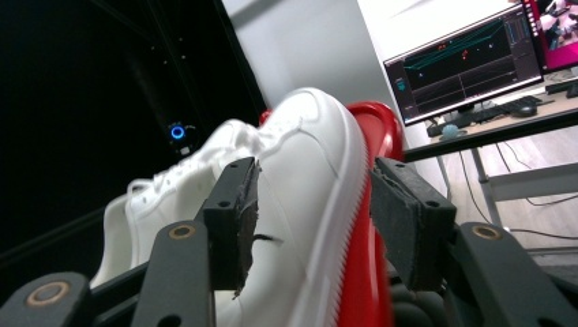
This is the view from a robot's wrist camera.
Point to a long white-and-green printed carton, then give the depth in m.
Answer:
The camera can't see the long white-and-green printed carton from here.
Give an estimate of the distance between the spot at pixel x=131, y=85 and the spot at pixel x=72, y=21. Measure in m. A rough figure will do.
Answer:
0.3 m.
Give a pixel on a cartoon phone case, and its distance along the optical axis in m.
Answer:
I can't spot any cartoon phone case.
